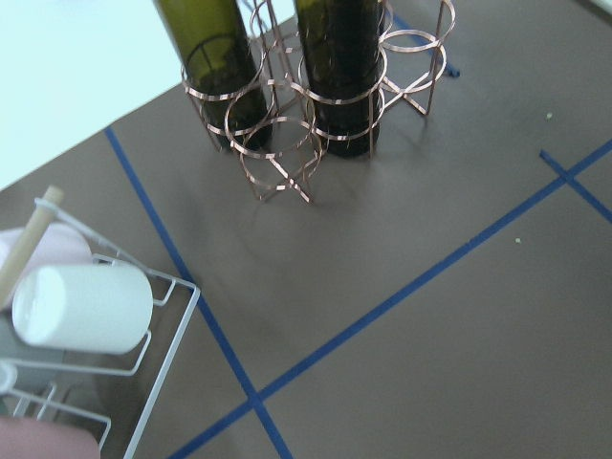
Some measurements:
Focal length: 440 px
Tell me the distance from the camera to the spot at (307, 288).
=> It's 47.1 centimeters away.
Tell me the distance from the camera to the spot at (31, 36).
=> It's 66.5 centimeters away.
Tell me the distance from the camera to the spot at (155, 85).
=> It's 60.2 centimeters away.
